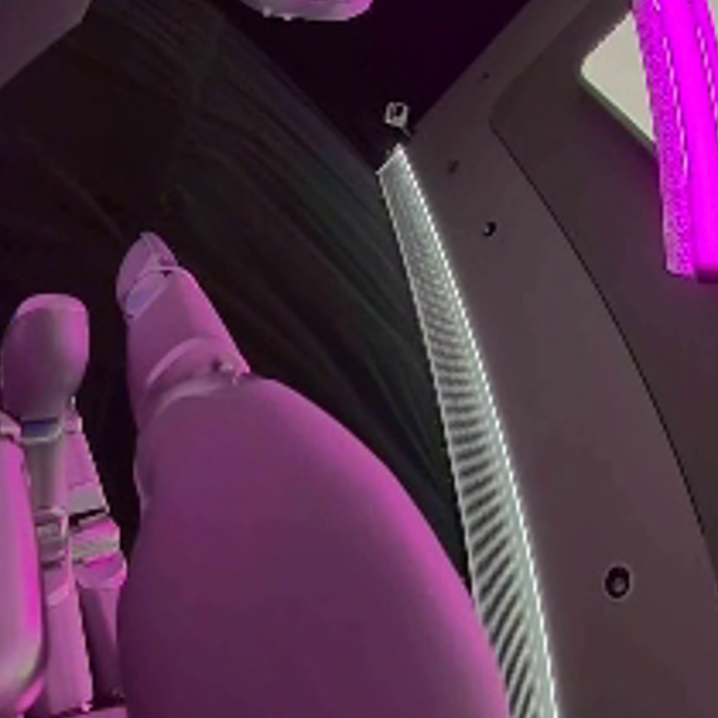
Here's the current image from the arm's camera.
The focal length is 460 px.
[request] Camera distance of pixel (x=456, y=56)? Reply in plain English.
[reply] Its depth is about 3.06 m.
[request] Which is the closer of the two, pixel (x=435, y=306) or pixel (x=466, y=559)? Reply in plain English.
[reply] Pixel (x=466, y=559) is closer.
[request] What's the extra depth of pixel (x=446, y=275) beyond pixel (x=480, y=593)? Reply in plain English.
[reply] Close to 0.95 m.
